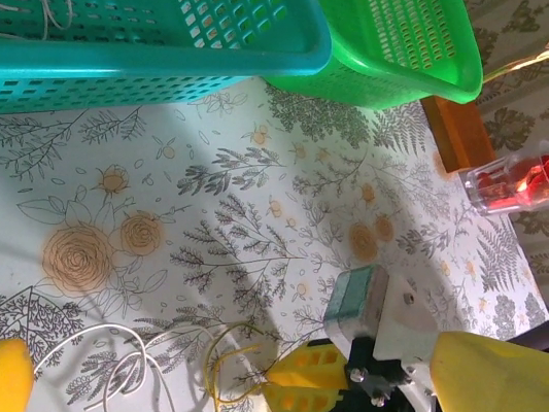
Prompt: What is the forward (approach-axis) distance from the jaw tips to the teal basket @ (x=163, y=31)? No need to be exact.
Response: That'd be 27 centimeters.

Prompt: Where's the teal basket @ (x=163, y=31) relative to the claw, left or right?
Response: The answer is left.

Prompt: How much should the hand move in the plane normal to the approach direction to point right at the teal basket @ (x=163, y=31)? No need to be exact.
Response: It's 5 centimeters left and 6 centimeters up.

